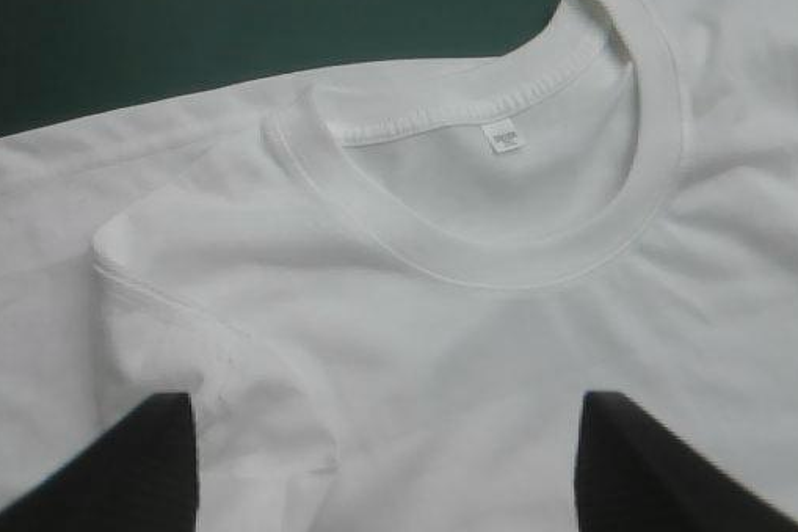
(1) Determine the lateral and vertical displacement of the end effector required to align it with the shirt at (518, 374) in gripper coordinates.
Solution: 5.5 cm to the right, 9.4 cm down
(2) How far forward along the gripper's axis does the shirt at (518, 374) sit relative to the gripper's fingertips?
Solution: 18.1 cm
